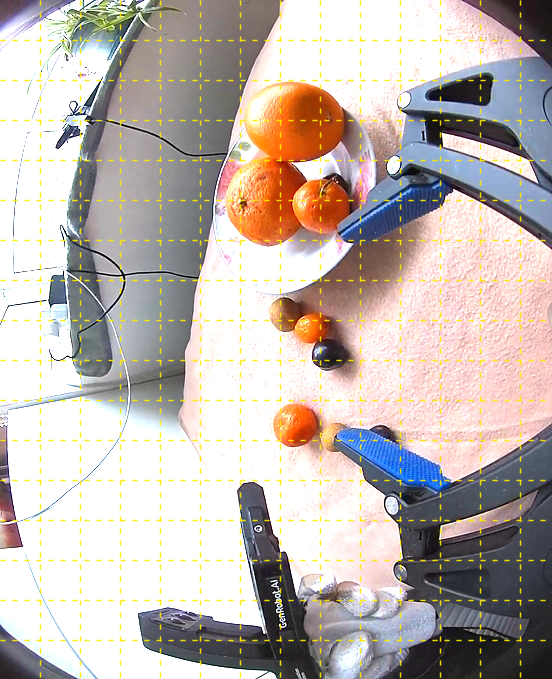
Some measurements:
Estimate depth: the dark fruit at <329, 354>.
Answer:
19.0 centimetres
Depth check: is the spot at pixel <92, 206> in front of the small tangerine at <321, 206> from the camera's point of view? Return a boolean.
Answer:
false
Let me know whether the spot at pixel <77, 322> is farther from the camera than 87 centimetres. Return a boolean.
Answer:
false
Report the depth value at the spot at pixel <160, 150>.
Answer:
31.9 centimetres
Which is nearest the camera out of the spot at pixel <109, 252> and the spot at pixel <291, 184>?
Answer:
the spot at pixel <291, 184>
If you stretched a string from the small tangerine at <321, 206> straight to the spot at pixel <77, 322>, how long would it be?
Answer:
45.9 centimetres
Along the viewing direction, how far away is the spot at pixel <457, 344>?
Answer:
13.1 centimetres
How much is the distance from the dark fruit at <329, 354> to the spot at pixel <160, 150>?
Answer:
41.0 centimetres
